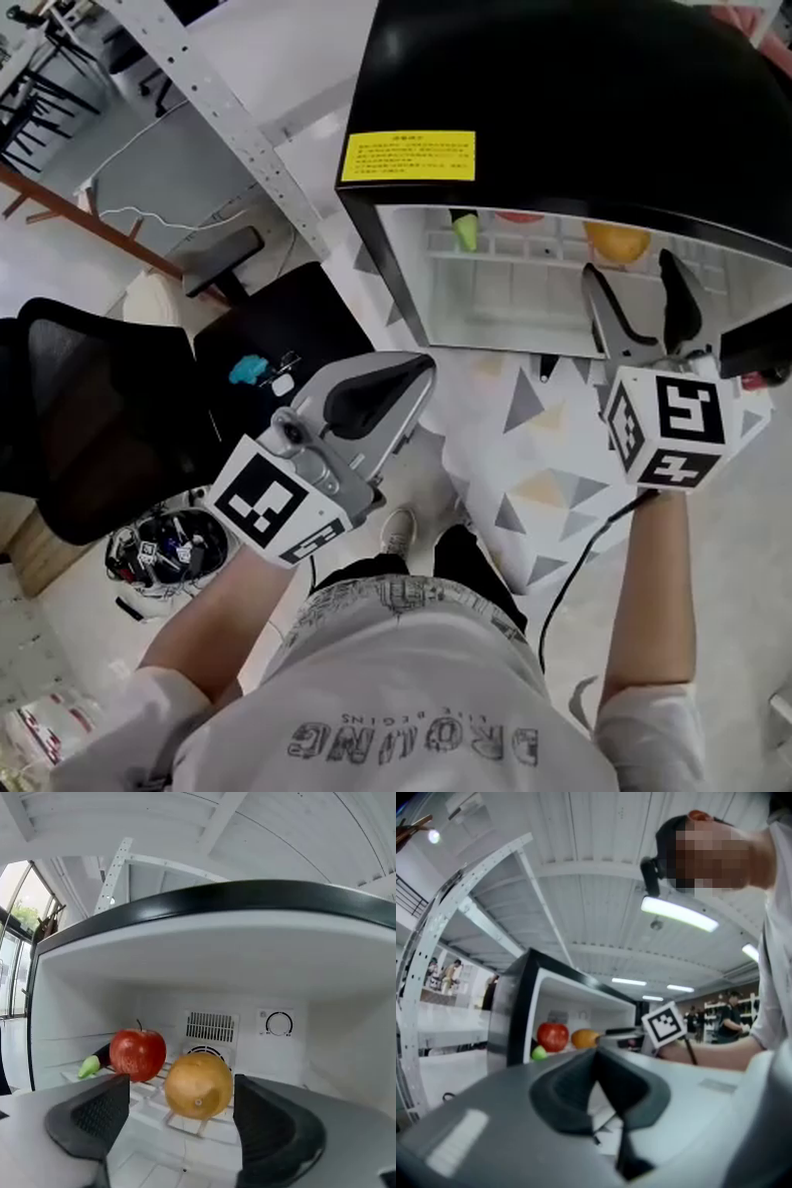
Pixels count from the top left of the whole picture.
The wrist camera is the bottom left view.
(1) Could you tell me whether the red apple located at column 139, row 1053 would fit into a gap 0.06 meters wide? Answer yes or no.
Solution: No.
